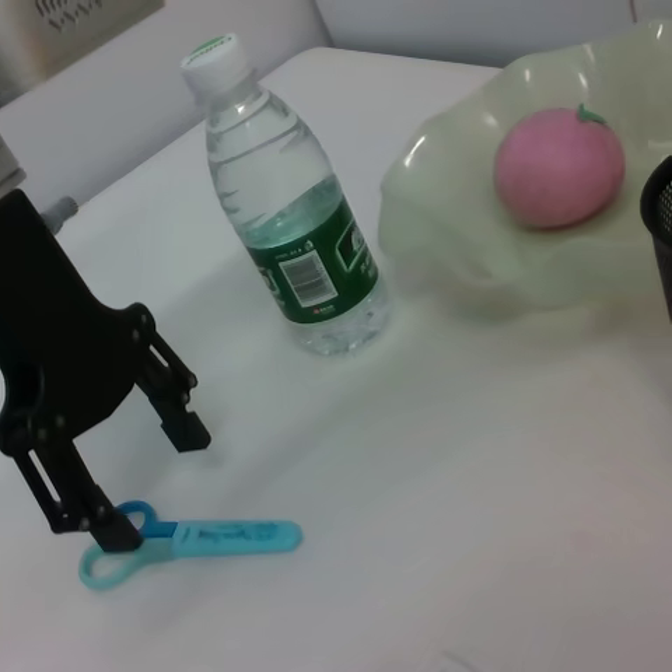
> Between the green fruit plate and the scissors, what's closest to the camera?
scissors
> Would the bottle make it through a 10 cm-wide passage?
Yes
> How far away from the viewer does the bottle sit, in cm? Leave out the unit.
42.6
